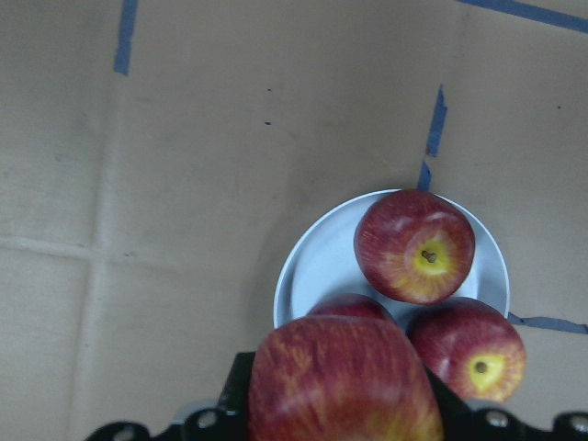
What's the depth of the apple located at column 344, row 387 in this frame?
a. 0.029 m
b. 0.112 m
c. 0.015 m
d. 0.057 m
b
Q: distance between the plate located at column 317, row 266 and the apple located at column 344, row 387?
a. 0.217 m
b. 0.112 m
a
For this image, determine the depth of the plate located at column 317, row 266.
a. 0.085 m
b. 0.167 m
c. 0.329 m
d. 0.043 m
c
How far does the spot at pixel column 41, row 154 lie from the point of view of this shot?
a. 0.303 m
b. 0.579 m
c. 1.106 m
a
